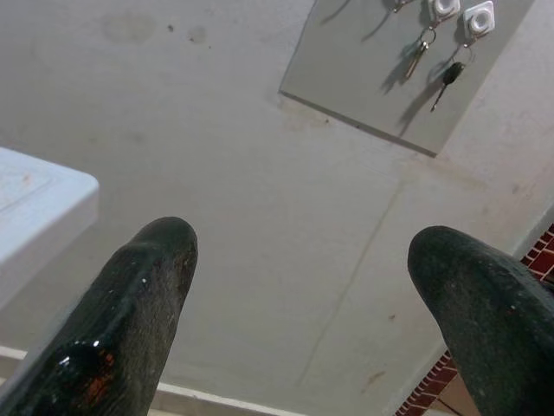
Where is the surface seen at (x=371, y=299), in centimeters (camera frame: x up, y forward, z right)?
(-20.4, 78.3, 19.8)

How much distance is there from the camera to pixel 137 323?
6.3cm

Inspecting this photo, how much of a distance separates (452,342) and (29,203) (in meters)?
0.29

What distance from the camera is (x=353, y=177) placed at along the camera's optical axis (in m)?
0.65

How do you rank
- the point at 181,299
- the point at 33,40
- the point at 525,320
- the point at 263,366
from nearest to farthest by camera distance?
1. the point at 525,320
2. the point at 181,299
3. the point at 33,40
4. the point at 263,366

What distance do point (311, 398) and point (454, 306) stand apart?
3.066 feet

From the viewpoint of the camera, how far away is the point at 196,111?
587 mm

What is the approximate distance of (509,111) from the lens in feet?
2.03

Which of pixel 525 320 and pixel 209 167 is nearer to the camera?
pixel 525 320

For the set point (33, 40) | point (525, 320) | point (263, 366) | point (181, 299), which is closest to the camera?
point (525, 320)

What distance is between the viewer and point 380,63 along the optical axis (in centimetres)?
56.4

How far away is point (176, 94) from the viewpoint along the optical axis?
1.886 feet

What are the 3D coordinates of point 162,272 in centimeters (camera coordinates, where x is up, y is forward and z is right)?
(-1.4, 7.5, -2.5)

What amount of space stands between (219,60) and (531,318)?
1.883 ft

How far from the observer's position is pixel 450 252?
85mm

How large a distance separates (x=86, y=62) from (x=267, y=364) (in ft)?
2.36

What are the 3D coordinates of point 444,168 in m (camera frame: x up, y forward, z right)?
(0.072, 0.658, 0.302)

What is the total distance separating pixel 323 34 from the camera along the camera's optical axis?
1.790 feet

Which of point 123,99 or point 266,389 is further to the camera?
point 266,389

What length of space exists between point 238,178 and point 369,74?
0.28m

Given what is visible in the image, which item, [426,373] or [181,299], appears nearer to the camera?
[181,299]

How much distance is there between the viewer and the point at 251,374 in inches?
33.49
